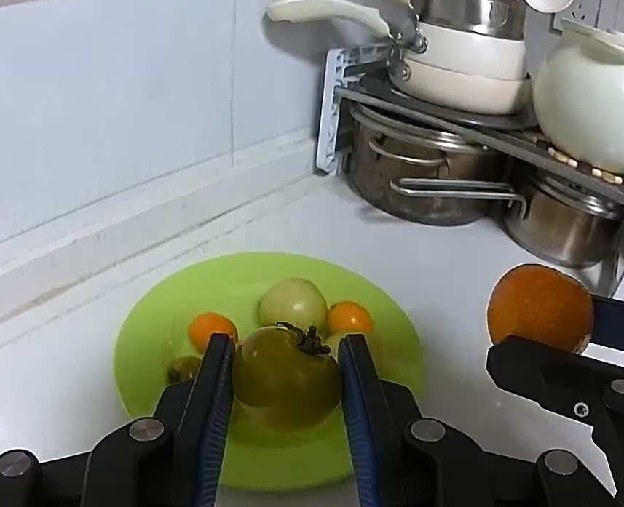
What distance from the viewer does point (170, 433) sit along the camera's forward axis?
0.253 feet

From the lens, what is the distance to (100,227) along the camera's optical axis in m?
0.364

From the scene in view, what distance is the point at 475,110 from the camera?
1.416 feet

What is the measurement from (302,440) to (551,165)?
32.7cm

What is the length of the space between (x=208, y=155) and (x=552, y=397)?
16.01 inches

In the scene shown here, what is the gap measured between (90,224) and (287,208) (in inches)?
8.68

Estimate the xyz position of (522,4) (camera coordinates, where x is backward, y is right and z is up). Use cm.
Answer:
(-39.6, 23.6, 26.8)

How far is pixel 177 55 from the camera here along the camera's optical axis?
0.359 m

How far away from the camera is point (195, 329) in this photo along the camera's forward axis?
0.304 m

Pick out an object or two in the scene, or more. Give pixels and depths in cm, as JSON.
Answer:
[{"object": "rack", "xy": [486, 133], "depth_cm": 41.3}, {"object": "white pot", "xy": [603, 113], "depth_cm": 32.3}, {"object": "orange", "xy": [539, 307], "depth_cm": 13.0}, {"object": "green tomato", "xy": [286, 380], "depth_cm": 10.3}, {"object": "green plate", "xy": [145, 364], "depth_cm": 28.5}]

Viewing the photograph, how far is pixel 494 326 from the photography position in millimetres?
139

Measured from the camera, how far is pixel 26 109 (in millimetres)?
273

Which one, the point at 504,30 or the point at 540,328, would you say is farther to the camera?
the point at 504,30

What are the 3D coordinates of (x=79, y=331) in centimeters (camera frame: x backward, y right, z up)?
(-32.0, -18.5, -6.4)

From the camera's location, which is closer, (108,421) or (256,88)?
(108,421)

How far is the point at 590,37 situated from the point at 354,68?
0.281 m

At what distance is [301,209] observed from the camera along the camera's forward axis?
0.502 m

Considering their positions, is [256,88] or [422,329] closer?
[422,329]
